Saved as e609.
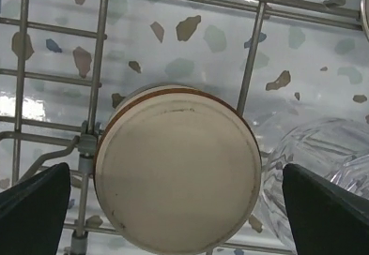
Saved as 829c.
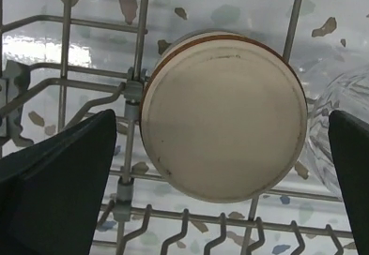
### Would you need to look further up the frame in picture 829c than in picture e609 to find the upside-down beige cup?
yes

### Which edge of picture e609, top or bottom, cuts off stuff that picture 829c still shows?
bottom

